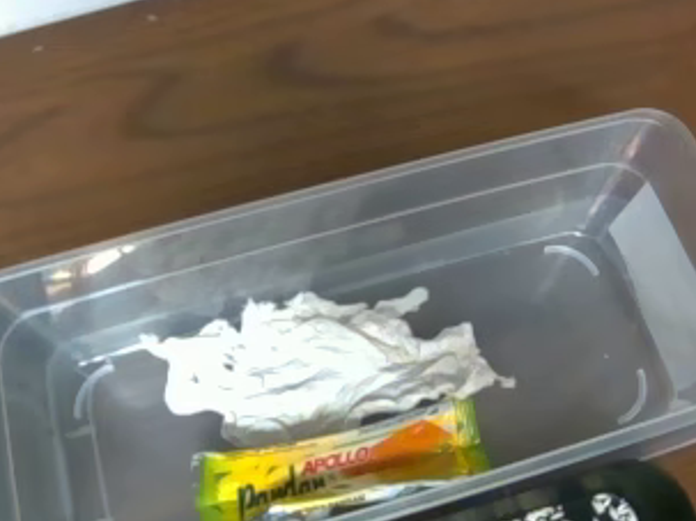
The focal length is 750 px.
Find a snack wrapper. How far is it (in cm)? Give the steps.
Position in the image: (272, 485)
Opposite edges: (197, 499), (478, 438)
Span in the image = sqrt((478 - 197)**2 + (499 - 438)**2) = 288 px
Physical span ~ 13.4 cm
Depth = focal length * physical span / span in the image = 750 * 13.4 / 288 = 34.9 cm
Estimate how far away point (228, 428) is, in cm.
36.2
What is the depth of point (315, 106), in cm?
45.3
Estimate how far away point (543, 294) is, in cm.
40.2
